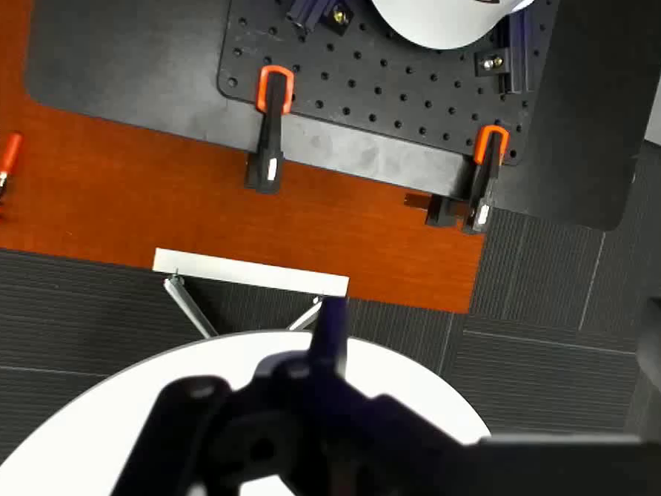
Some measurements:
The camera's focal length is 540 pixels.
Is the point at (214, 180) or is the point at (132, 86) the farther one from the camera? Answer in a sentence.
Comparing the point at (214, 180) with the point at (132, 86), the object at greater depth is the point at (214, 180).
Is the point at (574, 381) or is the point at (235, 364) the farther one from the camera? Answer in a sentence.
Comparing the point at (574, 381) with the point at (235, 364), the object at greater depth is the point at (574, 381).
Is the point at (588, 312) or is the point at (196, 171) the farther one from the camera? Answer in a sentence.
Comparing the point at (588, 312) with the point at (196, 171), the object at greater depth is the point at (588, 312).
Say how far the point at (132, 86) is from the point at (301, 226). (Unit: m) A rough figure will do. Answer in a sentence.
In the real scene, the point at (132, 86) and the point at (301, 226) are separated by 0.8 m, point to point.
